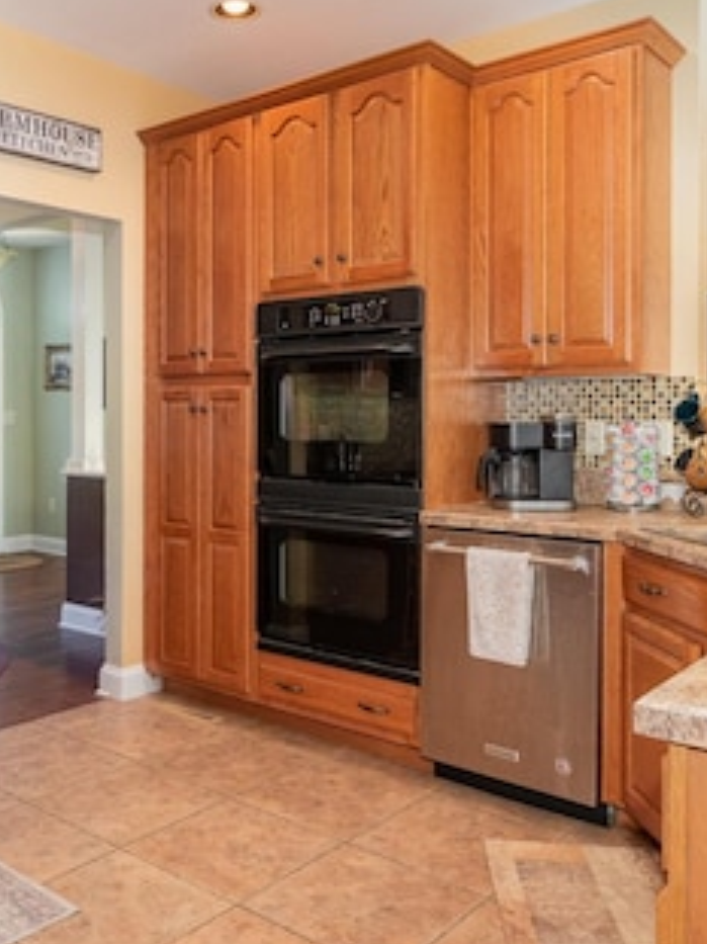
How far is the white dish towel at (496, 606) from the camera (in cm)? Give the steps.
Endpoints: (498, 548), (498, 663)
Actual span ≈ 36.3 cm
Span in pixels = 663 - 548 = 115 px
Focal length ≈ 910 px
Depth = focal length × actual span / span in pixels = 910 × 36.3 / 115 = 287.2 cm
